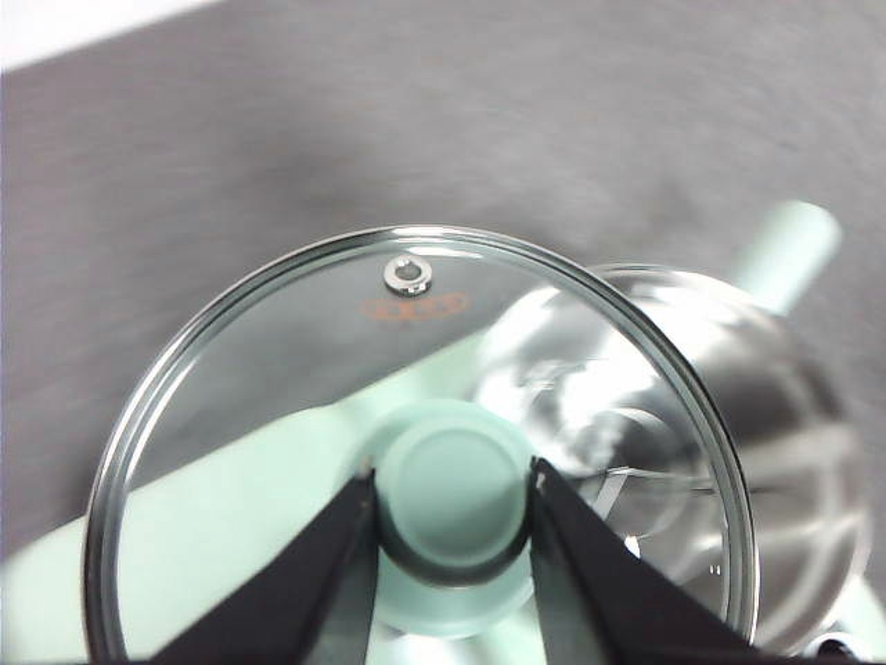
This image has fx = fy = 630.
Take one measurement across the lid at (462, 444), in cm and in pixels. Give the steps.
Physical size ~ 15.3 cm
Opposite edges: (110, 444), (730, 444)
Size in the image = 730 - 110 = 620 px
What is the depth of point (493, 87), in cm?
45.8
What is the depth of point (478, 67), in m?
0.463
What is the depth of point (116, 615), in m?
0.142
